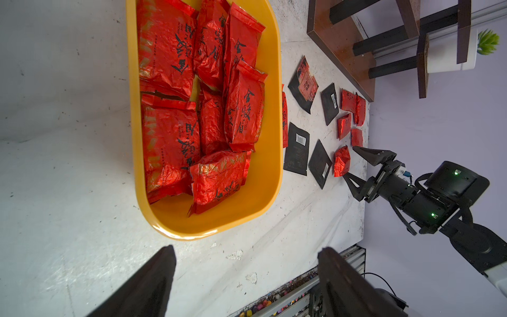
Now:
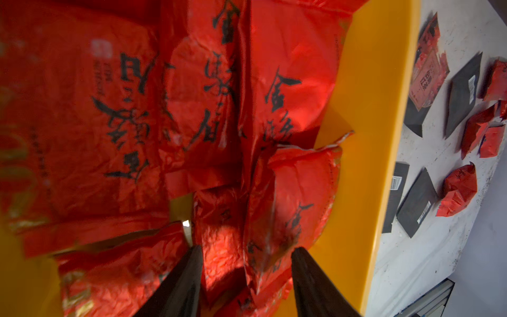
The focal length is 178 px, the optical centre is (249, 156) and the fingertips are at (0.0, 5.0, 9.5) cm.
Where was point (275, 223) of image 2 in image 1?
[239, 95]
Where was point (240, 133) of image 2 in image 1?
[224, 61]
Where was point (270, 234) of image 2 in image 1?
[239, 100]
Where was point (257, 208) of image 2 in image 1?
[233, 89]
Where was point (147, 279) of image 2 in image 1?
[180, 123]
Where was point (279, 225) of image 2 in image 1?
[240, 97]
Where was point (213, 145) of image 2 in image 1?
[215, 62]
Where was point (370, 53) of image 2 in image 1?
[269, 46]
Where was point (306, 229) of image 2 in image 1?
[252, 105]
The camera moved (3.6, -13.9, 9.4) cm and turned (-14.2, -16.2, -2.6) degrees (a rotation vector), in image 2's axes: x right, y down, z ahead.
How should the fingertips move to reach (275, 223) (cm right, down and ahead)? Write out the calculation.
In image 1: (239, 95)
Lens distortion: small, but non-square pixels can throw off triangulation
Depth by eye ≈ 7.9 cm
Right of the camera ≈ 1.2 cm
Down from the camera ≈ 2.8 cm
Offset = (right, down, depth) - fingertips = (1.2, 2.8, 7.9) - (0.0, 5.0, 9.5) = (1.2, -2.2, -1.6) cm
Between the fingers? no
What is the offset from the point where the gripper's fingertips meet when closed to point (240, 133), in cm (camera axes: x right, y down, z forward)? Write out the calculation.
In image 1: (224, 61)
Lens distortion: small, but non-square pixels can throw off triangulation
Depth by eye ≈ 7.6 cm
Right of the camera = (x - centre x) × depth / focal length = (240 - 249) × 7.6 / 178 = -0.4 cm
Down from the camera = (y - centre y) × depth / focal length = (133 - 156) × 7.6 / 178 = -1.0 cm
Offset = (right, down, depth) - fingertips = (-0.4, -1.0, 7.6) - (0.0, 5.0, 9.5) = (-0.4, -6.0, -1.9) cm
Between the fingers? no
